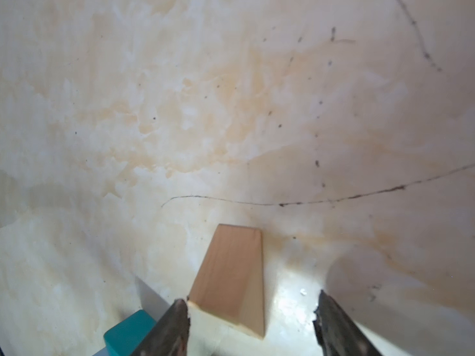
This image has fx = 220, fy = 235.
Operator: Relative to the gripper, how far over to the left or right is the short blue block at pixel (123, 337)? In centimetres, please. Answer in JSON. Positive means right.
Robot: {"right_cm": -8.8}
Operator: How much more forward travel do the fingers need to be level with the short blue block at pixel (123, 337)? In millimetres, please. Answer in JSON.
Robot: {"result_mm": 25}
